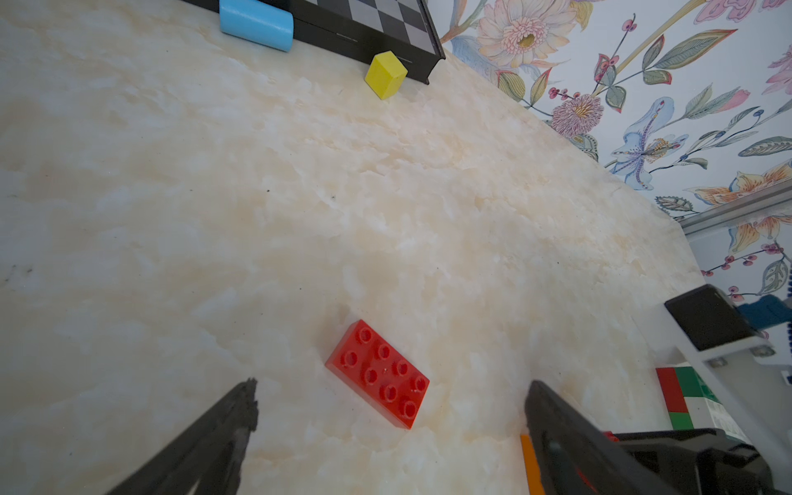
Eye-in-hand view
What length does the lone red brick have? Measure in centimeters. 6.4 centimeters
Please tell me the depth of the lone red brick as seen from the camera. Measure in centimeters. 17.6 centimeters
